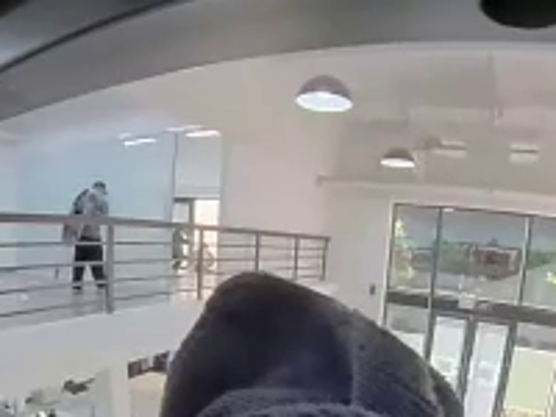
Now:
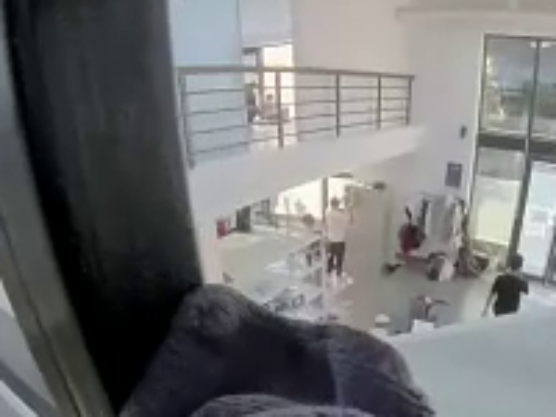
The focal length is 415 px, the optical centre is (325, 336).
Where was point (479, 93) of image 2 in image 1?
[388, 254]
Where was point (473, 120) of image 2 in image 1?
[382, 280]
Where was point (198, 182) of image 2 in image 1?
[117, 325]
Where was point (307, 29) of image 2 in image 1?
[233, 191]
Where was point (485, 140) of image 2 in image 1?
[393, 297]
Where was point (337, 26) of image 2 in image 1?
[262, 190]
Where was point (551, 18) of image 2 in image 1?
[452, 189]
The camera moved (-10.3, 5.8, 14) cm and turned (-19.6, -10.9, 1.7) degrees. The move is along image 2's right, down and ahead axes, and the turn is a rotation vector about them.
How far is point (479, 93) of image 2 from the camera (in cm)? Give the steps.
Match in image 1: (388, 254)
Lens distortion: too large to triangulate
Estimated depth ≈ 483.4 cm
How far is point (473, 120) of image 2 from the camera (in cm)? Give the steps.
Match in image 1: (382, 280)
Lens distortion: too large to triangulate
Estimated depth ≈ 507.7 cm
